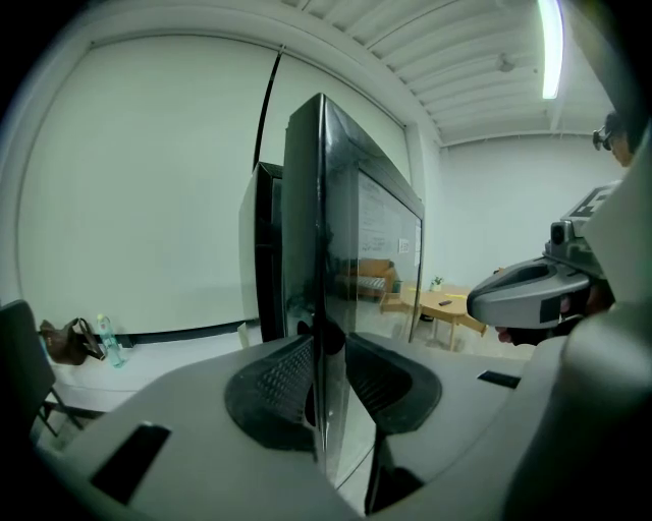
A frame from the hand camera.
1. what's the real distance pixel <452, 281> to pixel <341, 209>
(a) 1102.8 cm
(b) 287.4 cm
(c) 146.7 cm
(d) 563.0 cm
b
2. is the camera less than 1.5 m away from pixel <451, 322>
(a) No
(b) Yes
b
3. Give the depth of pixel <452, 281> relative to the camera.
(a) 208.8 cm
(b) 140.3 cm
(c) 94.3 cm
a
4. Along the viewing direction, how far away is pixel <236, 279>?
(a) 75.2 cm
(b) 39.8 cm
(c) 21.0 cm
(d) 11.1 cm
a
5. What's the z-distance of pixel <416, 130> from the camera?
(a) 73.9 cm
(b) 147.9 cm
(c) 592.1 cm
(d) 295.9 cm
b
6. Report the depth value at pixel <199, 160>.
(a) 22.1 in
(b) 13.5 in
a
